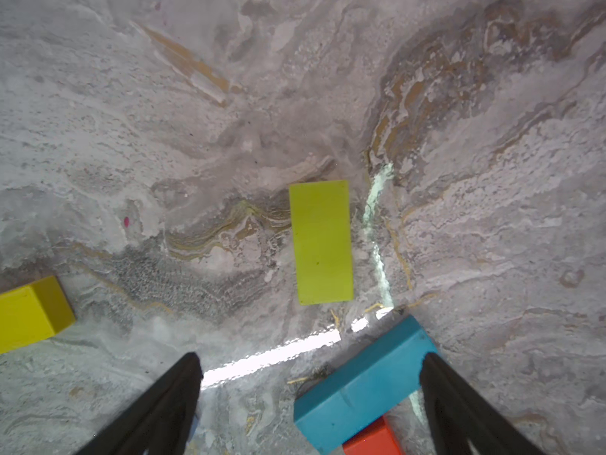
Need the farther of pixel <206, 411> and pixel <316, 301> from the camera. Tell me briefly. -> The more distant is pixel <206, 411>.
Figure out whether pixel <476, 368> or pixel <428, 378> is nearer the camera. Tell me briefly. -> Pixel <428, 378> sits closer.
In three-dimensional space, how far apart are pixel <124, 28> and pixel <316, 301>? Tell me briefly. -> Roughly 163 mm in a straight line.
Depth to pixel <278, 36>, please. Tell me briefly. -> The camera is 129 mm from pixel <278, 36>.
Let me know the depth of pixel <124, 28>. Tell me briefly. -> Around 128 mm.
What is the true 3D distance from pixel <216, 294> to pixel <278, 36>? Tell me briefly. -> approx 135 mm
